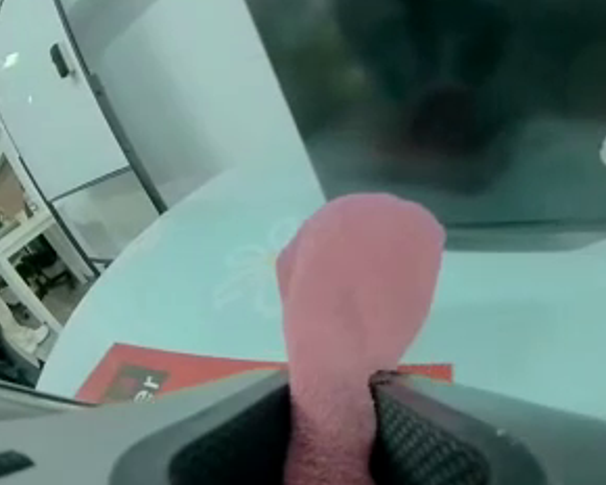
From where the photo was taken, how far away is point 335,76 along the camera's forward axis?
0.592 feet

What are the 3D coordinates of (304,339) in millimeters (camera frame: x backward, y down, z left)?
(-99, 31, 0)

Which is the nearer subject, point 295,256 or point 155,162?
point 295,256

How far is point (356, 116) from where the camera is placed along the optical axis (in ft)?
0.63

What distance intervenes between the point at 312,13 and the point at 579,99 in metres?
0.16

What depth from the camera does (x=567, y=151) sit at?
0.438ft

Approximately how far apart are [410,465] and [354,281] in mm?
58

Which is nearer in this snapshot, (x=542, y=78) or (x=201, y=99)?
(x=542, y=78)

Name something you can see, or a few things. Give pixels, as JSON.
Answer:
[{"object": "glass partition", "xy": [72, 82]}]

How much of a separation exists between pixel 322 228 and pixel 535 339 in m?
0.14

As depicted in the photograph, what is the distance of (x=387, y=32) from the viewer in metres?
0.15

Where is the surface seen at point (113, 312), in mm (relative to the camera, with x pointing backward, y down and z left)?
(-360, 88, 233)

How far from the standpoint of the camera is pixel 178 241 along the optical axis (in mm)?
469

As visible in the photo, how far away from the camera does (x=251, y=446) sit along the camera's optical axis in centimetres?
7.7

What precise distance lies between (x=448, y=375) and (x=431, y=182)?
4.75 inches

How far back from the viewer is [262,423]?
81mm

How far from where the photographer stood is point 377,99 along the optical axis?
17.6 centimetres

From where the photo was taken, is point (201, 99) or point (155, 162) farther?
point (155, 162)
